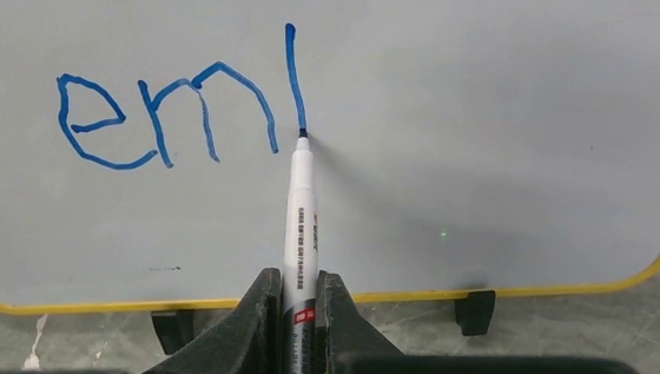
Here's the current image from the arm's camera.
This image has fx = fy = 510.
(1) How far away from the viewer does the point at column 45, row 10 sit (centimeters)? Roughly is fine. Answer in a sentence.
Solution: The estimated depth of the point at column 45, row 10 from the camera is 16 cm.
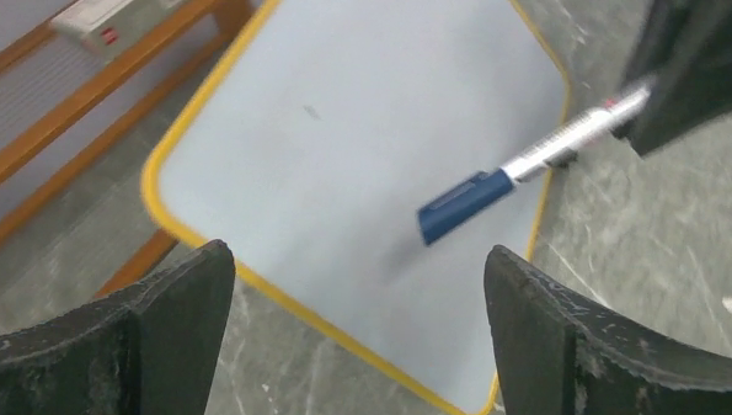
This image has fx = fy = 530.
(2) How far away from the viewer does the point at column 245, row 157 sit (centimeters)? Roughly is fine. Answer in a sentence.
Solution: The estimated depth of the point at column 245, row 157 from the camera is 28 cm.
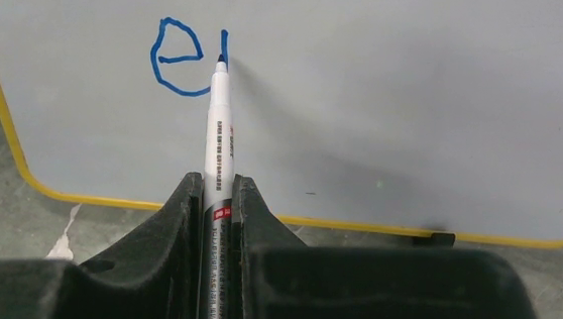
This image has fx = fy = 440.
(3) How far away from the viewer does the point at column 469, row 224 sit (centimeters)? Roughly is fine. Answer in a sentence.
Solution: The estimated depth of the point at column 469, row 224 from the camera is 28 cm.
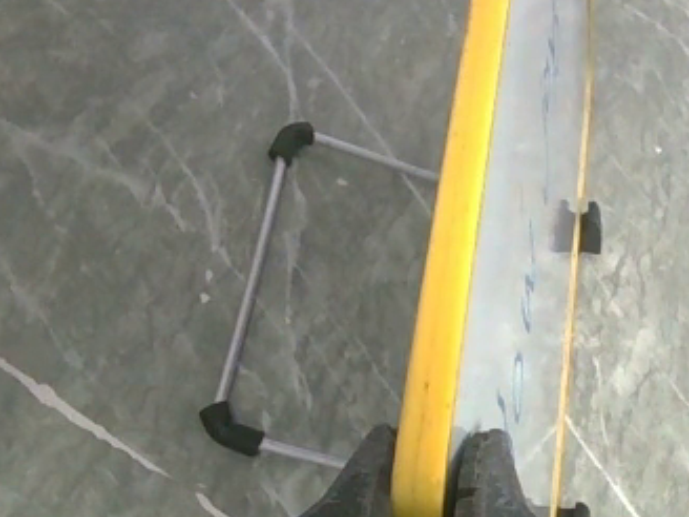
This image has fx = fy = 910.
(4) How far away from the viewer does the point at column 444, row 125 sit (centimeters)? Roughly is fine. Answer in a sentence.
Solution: The estimated depth of the point at column 444, row 125 from the camera is 47 cm.
